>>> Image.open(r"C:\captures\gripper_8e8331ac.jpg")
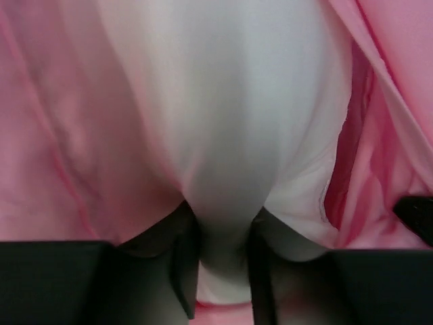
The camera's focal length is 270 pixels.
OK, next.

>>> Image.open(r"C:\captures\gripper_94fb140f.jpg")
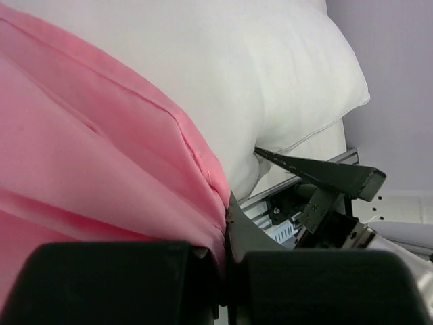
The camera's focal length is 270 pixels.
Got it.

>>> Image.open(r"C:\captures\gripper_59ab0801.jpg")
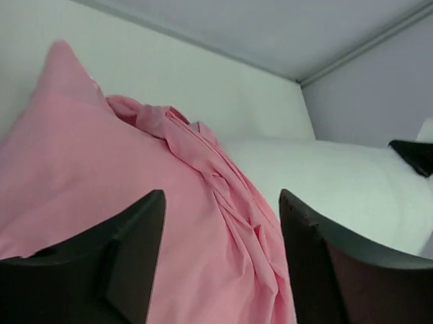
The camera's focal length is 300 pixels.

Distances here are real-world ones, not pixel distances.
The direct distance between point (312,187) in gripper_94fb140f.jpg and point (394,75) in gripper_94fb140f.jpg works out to thirty-eight centimetres.
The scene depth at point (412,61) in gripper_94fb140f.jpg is sixty-four centimetres.
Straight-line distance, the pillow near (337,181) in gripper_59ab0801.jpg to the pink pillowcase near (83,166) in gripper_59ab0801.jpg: twenty-nine centimetres.
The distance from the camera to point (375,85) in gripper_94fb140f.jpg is seventy-two centimetres.
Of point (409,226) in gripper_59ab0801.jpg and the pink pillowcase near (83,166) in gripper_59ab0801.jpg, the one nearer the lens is the pink pillowcase near (83,166) in gripper_59ab0801.jpg.
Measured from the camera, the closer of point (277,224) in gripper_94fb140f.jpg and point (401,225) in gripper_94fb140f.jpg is point (277,224) in gripper_94fb140f.jpg.
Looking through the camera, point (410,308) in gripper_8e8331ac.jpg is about three centimetres away.
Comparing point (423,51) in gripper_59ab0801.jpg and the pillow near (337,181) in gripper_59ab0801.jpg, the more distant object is point (423,51) in gripper_59ab0801.jpg.
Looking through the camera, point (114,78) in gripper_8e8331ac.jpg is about thirteen centimetres away.
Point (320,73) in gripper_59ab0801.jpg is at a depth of ninety-six centimetres.
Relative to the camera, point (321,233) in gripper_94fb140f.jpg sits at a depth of twenty-two centimetres.
